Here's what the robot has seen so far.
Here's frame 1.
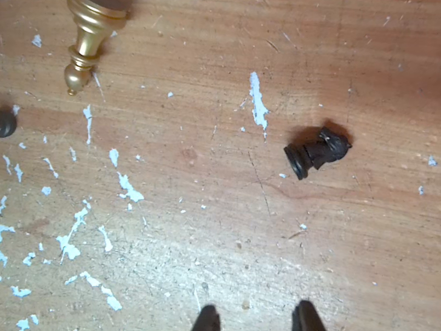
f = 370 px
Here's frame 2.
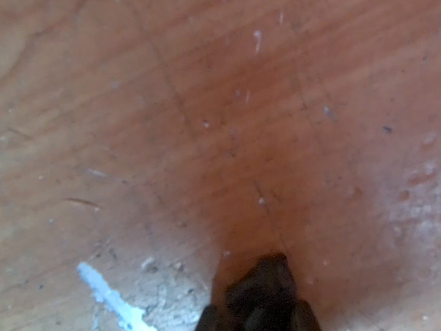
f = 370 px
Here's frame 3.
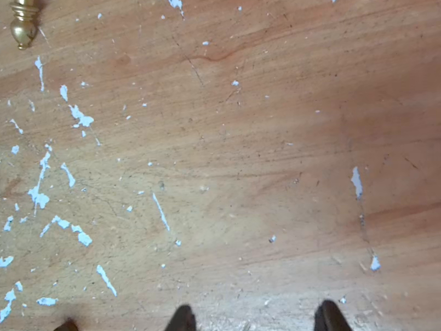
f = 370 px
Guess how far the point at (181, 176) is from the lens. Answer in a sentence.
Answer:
In camera coordinates, the point at (181, 176) has a depth of 20.4 centimeters.
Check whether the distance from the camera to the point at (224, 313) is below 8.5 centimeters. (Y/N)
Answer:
N
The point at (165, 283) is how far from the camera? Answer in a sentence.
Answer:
Measured from the camera, the point at (165, 283) is 21.1 centimeters away.
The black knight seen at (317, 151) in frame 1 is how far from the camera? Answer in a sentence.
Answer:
The black knight seen at (317, 151) in frame 1 has a depth from the camera of 18.0 centimeters.
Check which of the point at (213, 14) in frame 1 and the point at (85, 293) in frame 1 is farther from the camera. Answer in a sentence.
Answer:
Of the two, the point at (213, 14) in frame 1 and the point at (85, 293) in frame 1, the farther is the point at (85, 293) in frame 1.
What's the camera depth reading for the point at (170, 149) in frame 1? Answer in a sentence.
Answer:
Seen from the camera, the point at (170, 149) in frame 1 lies at a depth of 21.5 centimeters.
